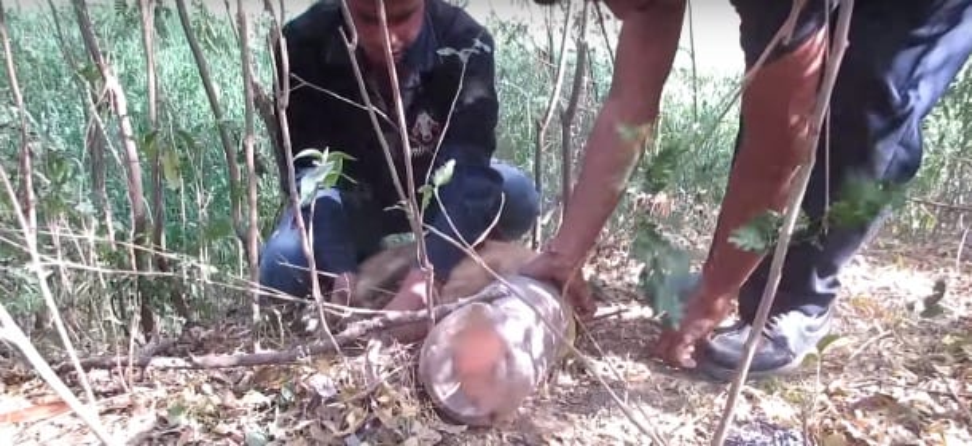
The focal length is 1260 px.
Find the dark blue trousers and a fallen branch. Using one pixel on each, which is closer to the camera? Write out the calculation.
Dark blue trousers: at (365, 231), depth ≈ 255.4 cm
Fallen branch: at (298, 351), depth ≈ 198.0 cm
Compare the depths: 198.0 < 255.4
Closer: fallen branch
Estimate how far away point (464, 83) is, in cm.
238.2
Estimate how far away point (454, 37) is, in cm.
235.8
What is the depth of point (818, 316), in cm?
214.2
